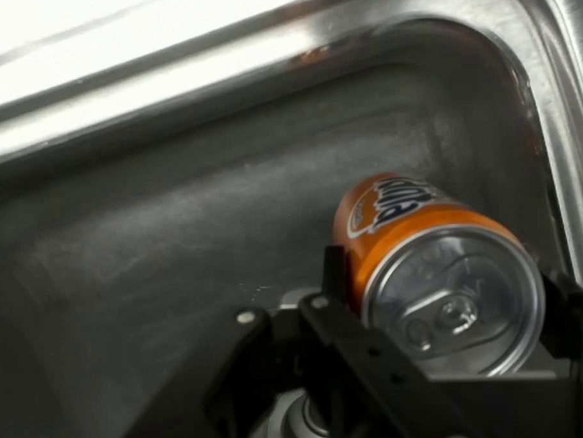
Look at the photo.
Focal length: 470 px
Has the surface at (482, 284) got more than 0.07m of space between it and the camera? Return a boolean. true
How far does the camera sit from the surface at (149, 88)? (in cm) approximately 21.7cm
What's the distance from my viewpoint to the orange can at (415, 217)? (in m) approximately 0.143m
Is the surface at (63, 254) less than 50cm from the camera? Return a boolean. true
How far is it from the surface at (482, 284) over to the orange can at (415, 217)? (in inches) approximately 1.1in
